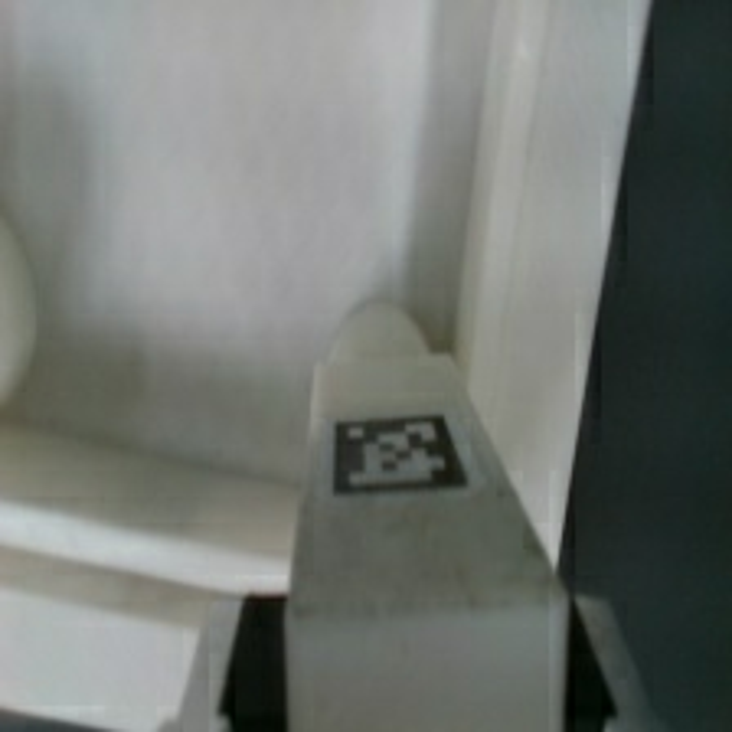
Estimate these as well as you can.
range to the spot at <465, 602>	6cm
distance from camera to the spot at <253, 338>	15cm
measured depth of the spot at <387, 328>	14cm
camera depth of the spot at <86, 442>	15cm
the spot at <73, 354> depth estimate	15cm
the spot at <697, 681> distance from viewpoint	17cm
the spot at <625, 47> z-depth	11cm
